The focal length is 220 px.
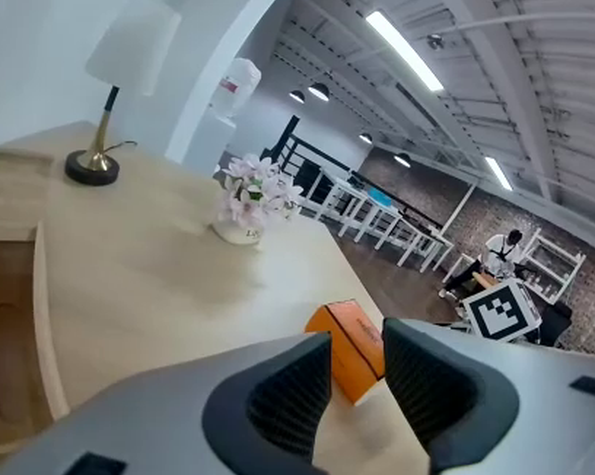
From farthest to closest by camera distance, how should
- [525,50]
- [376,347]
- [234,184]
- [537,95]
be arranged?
[537,95], [525,50], [234,184], [376,347]

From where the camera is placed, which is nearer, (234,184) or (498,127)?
(234,184)

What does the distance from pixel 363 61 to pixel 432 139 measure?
221.6 centimetres

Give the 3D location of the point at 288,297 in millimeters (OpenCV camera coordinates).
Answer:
(-22, 124, 458)

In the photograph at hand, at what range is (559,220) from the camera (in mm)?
2290

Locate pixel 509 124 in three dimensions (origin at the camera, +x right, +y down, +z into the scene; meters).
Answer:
(3.038, -1.670, 2.003)

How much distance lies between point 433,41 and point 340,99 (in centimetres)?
348.2

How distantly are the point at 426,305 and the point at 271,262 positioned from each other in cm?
291.6

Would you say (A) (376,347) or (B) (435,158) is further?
(B) (435,158)

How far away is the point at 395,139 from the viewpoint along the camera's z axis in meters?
4.364

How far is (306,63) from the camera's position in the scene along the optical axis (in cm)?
421.6

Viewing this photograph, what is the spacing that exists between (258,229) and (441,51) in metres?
3.162

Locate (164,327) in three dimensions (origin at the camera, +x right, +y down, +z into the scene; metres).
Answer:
(-0.183, 0.120, 0.285)

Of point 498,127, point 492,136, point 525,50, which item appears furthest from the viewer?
point 492,136

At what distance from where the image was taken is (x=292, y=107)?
4694mm

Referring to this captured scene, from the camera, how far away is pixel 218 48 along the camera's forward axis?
2.628ft

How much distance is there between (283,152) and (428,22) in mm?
3160

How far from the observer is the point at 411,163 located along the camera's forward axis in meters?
4.319

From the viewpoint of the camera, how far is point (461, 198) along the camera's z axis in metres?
3.713

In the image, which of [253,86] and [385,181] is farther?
[385,181]

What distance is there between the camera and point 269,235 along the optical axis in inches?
25.59

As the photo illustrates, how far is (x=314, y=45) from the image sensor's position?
11.436 ft

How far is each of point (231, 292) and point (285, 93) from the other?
5376mm
